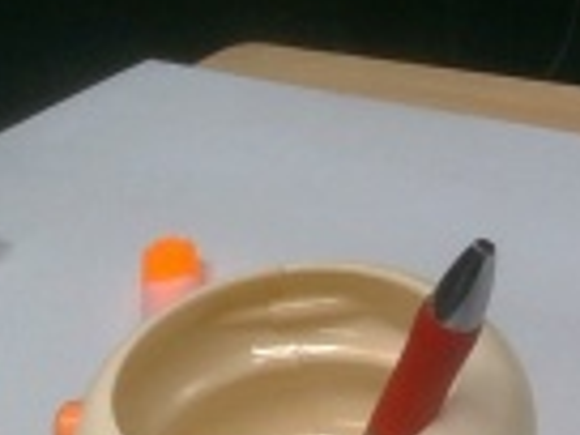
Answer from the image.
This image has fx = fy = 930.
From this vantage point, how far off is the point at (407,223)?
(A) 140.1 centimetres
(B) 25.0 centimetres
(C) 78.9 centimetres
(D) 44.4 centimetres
(D)
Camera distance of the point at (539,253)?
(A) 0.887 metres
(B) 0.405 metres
(B)
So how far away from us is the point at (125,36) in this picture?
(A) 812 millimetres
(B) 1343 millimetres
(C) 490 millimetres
(B)
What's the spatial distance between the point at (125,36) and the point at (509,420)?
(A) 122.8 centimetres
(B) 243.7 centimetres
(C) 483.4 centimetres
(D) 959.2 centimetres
(A)
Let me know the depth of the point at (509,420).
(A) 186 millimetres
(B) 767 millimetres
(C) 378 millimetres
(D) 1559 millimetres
(A)
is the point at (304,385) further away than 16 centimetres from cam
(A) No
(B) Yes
(B)
